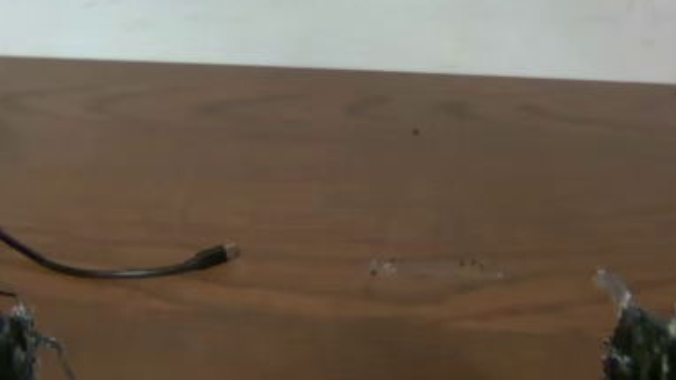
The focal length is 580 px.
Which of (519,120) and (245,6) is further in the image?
(245,6)

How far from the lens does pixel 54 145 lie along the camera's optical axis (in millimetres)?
451

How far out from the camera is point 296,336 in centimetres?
30.8

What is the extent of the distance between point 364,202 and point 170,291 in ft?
0.482

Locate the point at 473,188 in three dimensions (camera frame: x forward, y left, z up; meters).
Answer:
(0.429, -0.098, 0.002)

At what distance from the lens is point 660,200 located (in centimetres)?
42.7

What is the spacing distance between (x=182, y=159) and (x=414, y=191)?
0.178m

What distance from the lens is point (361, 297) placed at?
1.095 feet

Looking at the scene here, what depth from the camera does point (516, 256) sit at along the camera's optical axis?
36.9cm

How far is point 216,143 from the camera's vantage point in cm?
46.5

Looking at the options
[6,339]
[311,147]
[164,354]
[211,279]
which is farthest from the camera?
[311,147]

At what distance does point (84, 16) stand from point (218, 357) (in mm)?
428

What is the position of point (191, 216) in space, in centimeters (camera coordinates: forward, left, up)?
(38.4, 9.8, -1.8)

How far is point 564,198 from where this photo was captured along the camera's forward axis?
423 mm

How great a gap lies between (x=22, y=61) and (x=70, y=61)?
5.0 centimetres

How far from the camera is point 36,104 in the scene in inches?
19.93

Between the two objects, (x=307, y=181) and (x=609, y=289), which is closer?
(x=609, y=289)

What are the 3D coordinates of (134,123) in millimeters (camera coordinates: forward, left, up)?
(483, 174, 57)

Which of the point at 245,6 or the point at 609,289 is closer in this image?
the point at 609,289

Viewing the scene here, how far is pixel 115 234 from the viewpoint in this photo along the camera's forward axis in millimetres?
367

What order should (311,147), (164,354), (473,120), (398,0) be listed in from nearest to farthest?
(164,354), (311,147), (473,120), (398,0)

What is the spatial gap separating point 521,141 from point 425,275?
192 mm

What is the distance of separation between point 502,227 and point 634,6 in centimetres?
31.2
